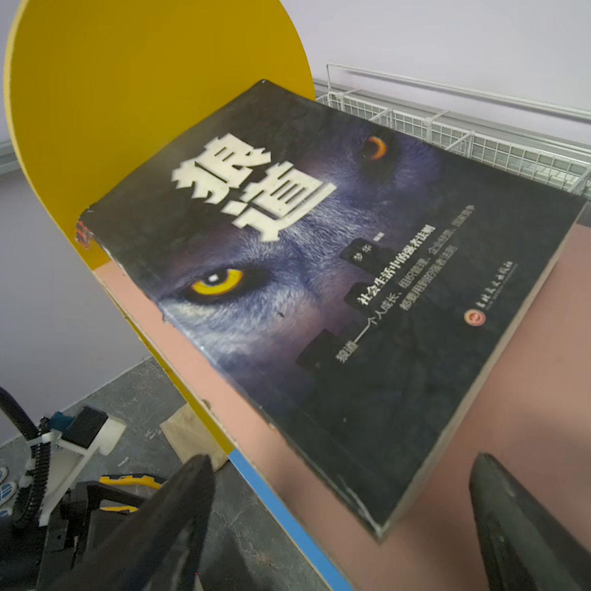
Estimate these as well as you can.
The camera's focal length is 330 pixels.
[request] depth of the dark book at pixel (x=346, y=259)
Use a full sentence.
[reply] From the lens, the dark book at pixel (x=346, y=259) is about 13.4 cm away.
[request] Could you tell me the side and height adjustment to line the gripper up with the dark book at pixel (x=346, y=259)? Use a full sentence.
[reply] Depth aside, aligning with the dark book at pixel (x=346, y=259) needs a move of 0.5 cm right and 3.6 cm up.
